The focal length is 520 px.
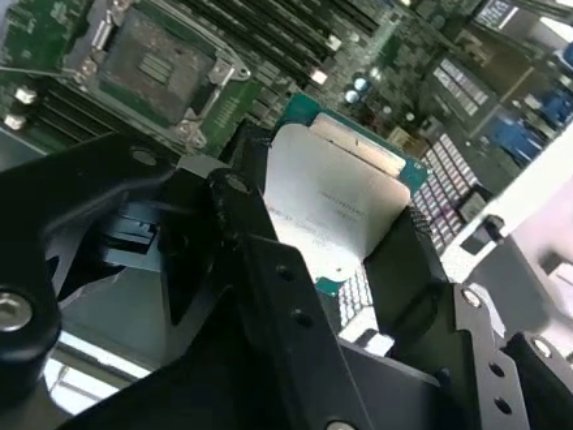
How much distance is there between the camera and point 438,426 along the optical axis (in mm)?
84

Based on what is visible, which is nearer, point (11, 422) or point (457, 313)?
point (11, 422)

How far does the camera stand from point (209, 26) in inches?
12.48

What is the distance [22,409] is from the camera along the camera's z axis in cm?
6.3

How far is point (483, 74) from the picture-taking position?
0.825 ft

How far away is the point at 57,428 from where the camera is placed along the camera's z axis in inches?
2.42

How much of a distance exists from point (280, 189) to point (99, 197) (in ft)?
0.206

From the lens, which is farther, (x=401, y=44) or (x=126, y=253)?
(x=401, y=44)

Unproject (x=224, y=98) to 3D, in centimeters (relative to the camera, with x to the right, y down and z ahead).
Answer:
(-4.0, -7.6, 33.8)

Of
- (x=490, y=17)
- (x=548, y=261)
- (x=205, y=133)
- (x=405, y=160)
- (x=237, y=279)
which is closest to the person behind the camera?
(x=237, y=279)

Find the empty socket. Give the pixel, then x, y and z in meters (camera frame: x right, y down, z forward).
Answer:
(153, 63), at (-0.084, -0.096, 0.327)

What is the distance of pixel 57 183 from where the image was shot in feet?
0.295

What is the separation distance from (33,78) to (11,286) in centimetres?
30.1

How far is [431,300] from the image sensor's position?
0.126 metres

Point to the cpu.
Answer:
[337,200]

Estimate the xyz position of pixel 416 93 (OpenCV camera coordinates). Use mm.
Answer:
(84, -79, 334)

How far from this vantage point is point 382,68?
327mm

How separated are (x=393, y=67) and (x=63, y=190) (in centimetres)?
27.6

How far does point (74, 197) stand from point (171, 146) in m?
0.273
